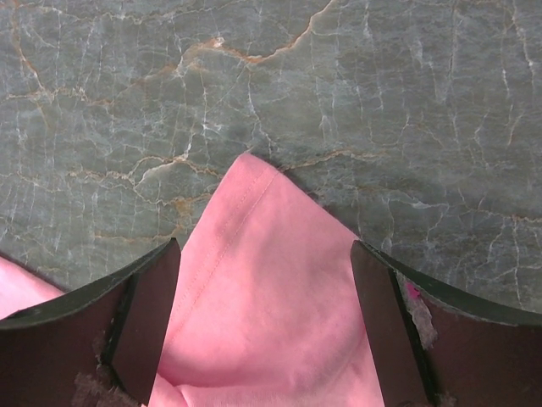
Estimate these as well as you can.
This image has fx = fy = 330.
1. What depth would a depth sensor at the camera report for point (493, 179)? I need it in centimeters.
13.7
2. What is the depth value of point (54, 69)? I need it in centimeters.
22.3
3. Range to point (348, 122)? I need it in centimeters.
15.8
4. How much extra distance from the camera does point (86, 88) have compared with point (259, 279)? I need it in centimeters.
4.4
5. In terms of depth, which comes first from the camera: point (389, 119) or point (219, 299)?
point (389, 119)
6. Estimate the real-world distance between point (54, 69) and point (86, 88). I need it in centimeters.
3.4
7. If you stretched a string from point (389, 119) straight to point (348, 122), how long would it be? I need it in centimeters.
1.9
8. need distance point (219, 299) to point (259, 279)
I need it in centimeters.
2.6
